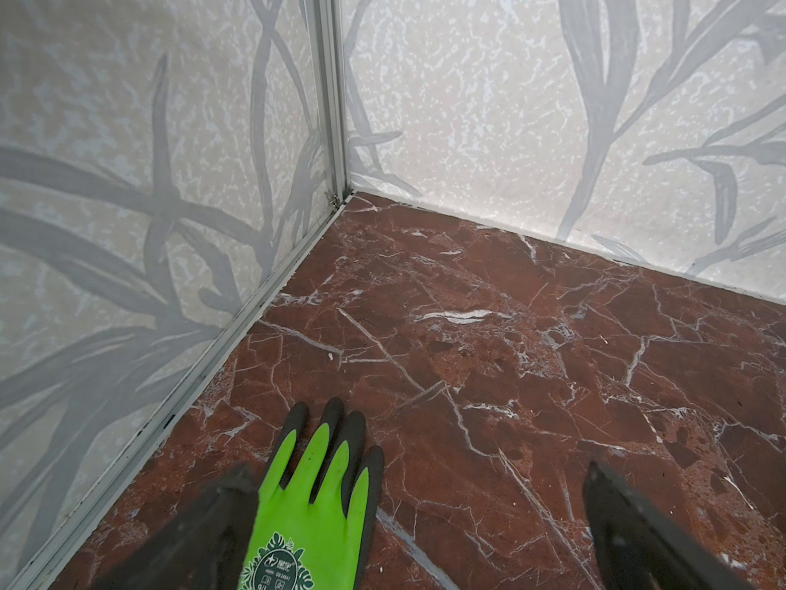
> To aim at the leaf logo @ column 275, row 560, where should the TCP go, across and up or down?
I'd say 3.9 inches to the left and 6.8 inches down.
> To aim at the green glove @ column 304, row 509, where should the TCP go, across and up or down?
I'd say 3.3 inches to the left and 6.4 inches down.
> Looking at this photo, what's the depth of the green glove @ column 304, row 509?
Close to 9.9 inches.
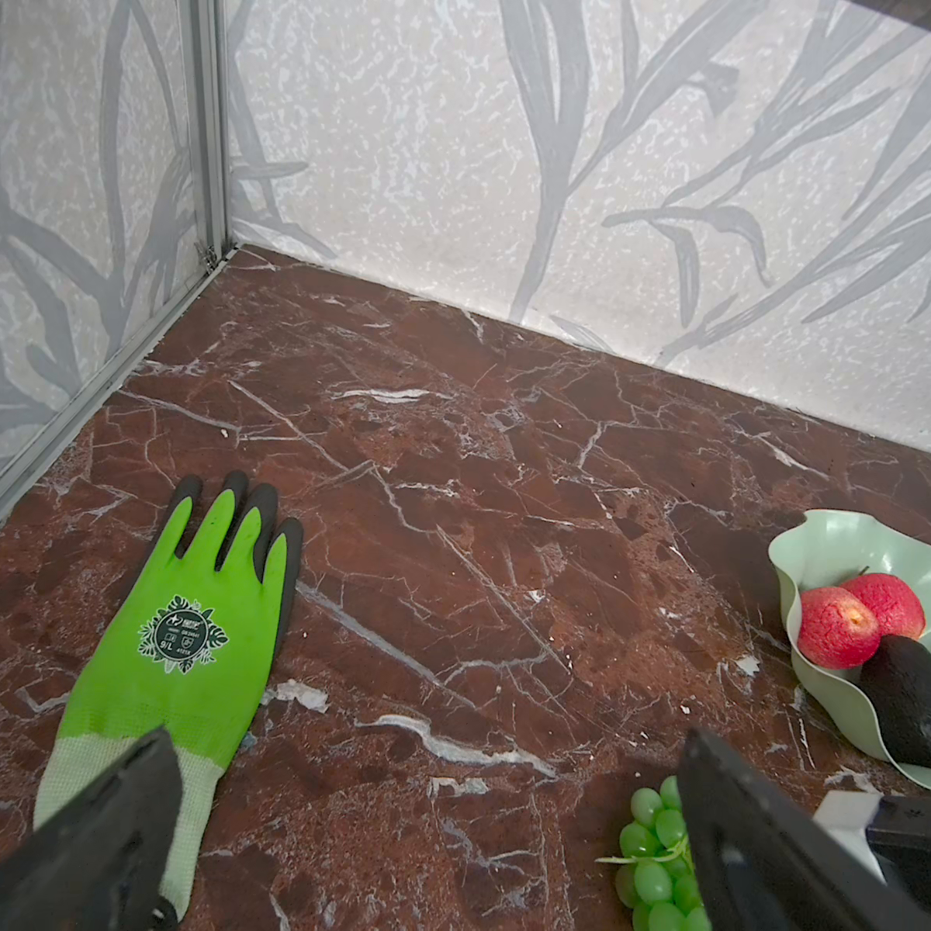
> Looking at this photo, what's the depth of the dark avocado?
Close to 13.9 inches.
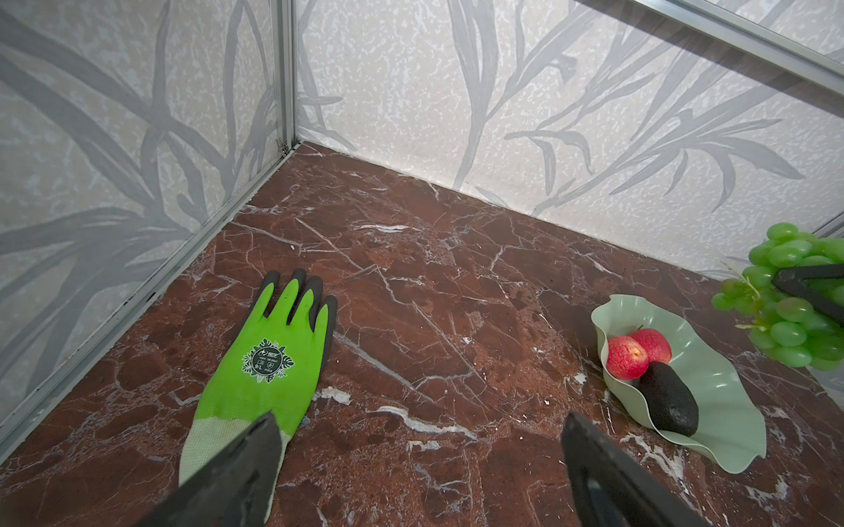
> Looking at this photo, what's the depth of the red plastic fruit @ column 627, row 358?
Close to 16.1 inches.
